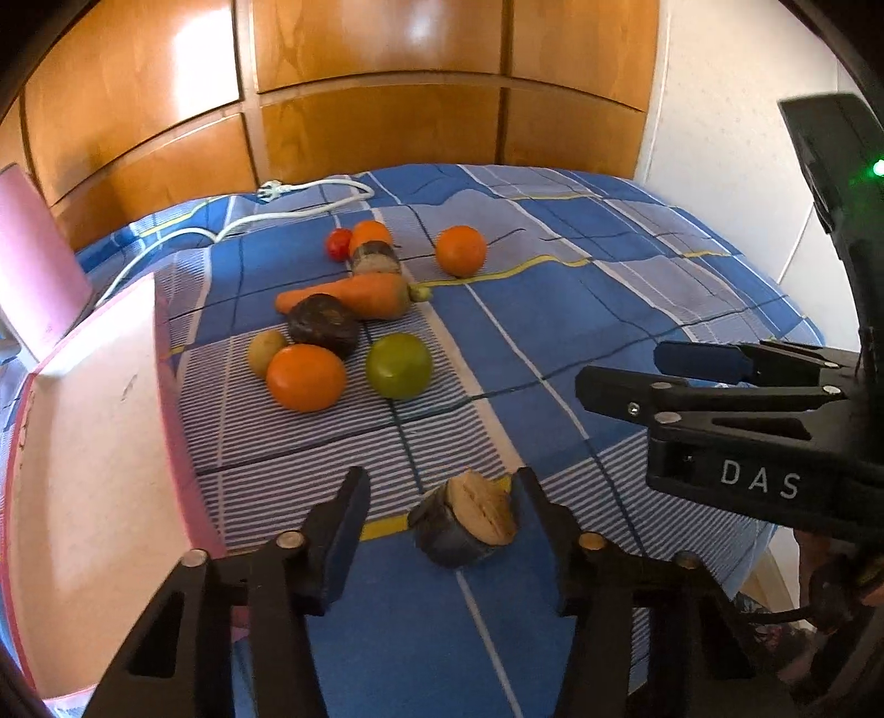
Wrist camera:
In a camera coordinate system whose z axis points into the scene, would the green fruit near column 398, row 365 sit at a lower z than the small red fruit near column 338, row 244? Yes.
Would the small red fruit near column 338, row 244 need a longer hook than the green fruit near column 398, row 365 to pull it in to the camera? Yes.
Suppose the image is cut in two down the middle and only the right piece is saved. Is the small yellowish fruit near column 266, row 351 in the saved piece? No.
